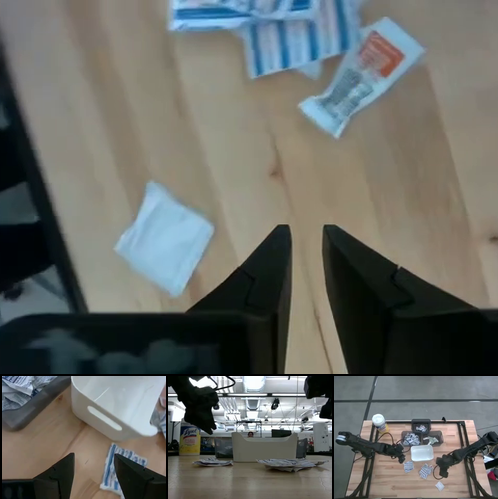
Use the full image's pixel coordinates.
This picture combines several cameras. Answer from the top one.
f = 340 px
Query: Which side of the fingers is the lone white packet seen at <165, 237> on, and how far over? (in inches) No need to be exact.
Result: 3 inches left
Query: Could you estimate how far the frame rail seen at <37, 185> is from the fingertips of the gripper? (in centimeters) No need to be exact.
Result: about 25 centimeters
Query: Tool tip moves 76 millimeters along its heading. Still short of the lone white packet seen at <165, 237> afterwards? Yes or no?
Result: yes
